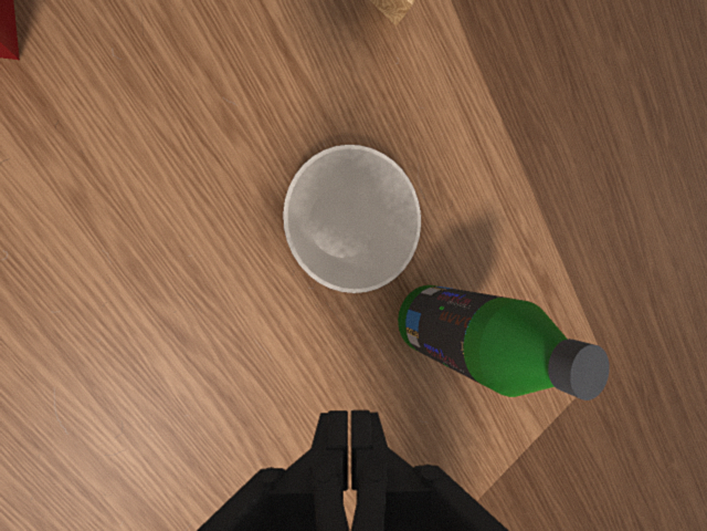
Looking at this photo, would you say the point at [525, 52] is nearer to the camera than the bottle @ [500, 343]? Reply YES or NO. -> NO.
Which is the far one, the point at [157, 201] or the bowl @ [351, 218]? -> bowl @ [351, 218]
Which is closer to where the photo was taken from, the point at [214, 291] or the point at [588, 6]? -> point at [214, 291]
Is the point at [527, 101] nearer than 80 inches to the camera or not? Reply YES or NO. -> YES.
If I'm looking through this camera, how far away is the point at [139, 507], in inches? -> 9.9
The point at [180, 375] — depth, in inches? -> 10.1
